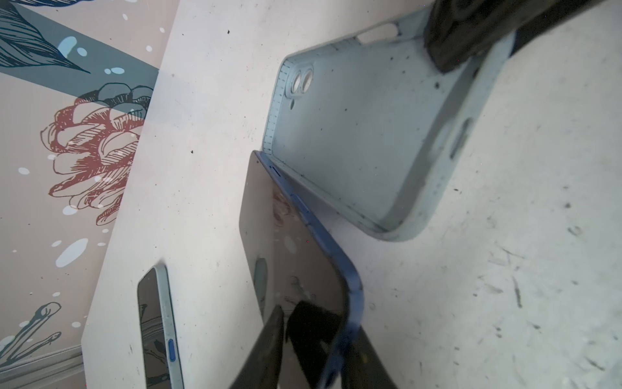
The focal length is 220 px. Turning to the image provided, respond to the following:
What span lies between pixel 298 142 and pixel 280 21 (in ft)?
0.42

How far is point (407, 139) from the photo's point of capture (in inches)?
3.26

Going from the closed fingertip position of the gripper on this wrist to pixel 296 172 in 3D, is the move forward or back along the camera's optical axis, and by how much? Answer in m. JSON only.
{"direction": "forward", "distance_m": 0.055}

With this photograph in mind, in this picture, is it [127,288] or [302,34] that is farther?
[127,288]

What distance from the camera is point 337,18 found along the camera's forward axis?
6.46 inches

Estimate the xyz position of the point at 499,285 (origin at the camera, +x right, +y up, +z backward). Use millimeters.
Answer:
(85, -40, -98)

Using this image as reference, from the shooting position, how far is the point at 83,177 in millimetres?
382

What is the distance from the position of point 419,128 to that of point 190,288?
274 millimetres

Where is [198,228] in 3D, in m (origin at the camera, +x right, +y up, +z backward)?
(-0.127, -0.041, -0.250)

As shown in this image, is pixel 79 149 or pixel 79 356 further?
pixel 79 356

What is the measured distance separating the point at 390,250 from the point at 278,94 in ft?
0.45

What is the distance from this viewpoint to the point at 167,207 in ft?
0.99

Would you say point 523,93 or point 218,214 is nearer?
point 523,93

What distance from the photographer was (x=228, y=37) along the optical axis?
0.825ft

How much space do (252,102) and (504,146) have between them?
195 millimetres

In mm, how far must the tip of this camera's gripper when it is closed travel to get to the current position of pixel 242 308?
126

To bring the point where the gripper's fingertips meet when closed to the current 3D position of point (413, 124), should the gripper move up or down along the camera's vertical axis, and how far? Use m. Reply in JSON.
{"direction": "up", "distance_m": 0.073}

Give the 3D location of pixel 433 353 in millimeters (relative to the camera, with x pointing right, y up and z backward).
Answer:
(62, -77, -110)

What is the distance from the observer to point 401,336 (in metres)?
0.12

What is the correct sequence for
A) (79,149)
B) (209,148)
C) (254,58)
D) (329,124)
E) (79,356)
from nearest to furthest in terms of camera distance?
(329,124), (254,58), (209,148), (79,149), (79,356)

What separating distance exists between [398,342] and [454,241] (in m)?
0.06

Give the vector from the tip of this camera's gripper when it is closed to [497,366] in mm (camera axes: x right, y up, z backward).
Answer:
(83, -21, -2)

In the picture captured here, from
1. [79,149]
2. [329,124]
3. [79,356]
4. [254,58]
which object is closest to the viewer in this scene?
[329,124]

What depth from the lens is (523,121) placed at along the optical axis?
0.10 metres

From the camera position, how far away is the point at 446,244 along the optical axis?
0.11 meters

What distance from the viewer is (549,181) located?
0.09m

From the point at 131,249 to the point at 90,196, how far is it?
0.448ft
